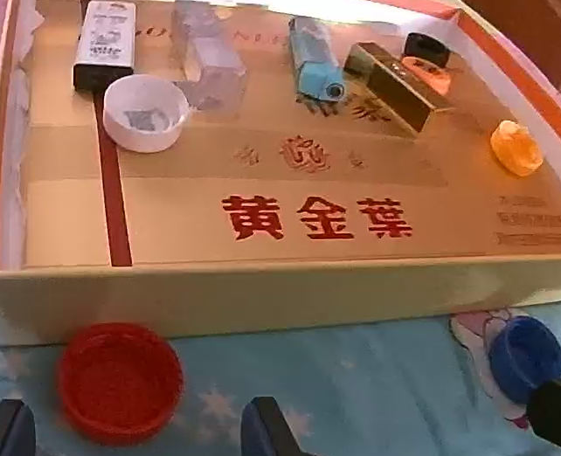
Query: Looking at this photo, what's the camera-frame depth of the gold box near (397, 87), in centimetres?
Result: It's about 25.0 centimetres away.
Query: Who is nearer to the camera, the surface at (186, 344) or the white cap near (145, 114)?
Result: The surface at (186, 344) is nearer the lens.
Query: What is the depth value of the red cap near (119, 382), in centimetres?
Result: It's roughly 12.5 centimetres from the lens.
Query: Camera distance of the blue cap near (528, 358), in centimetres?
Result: I'd say 17.8 centimetres.
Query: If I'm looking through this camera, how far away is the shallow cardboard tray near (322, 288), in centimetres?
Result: I'd estimate 14.3 centimetres.
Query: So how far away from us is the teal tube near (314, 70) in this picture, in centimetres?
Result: Depth: 24.0 centimetres.
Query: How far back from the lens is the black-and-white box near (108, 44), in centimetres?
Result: I'd estimate 21.4 centimetres.
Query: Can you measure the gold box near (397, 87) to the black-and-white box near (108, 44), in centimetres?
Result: Around 13.4 centimetres, point to point.
